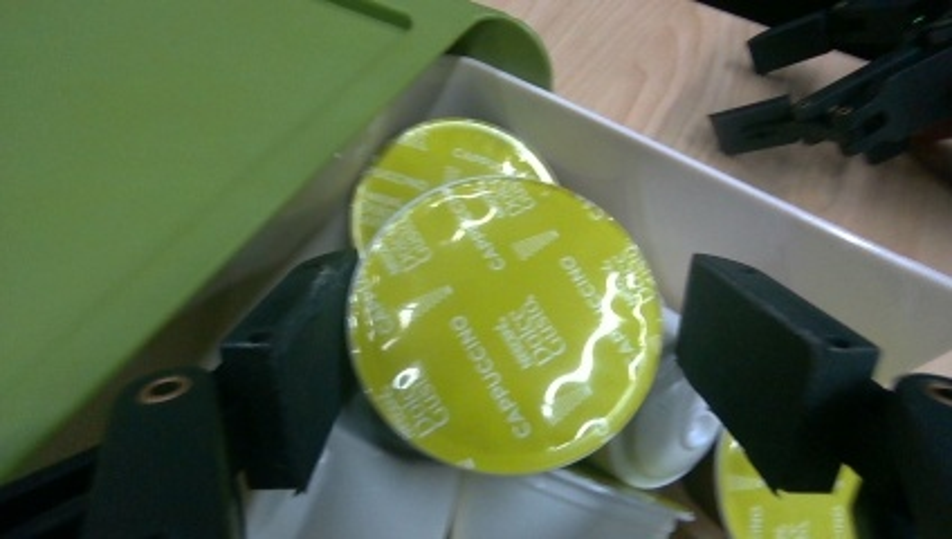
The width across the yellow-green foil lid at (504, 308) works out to 5 centimeters.
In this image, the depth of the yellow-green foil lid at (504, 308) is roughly 8 centimeters.
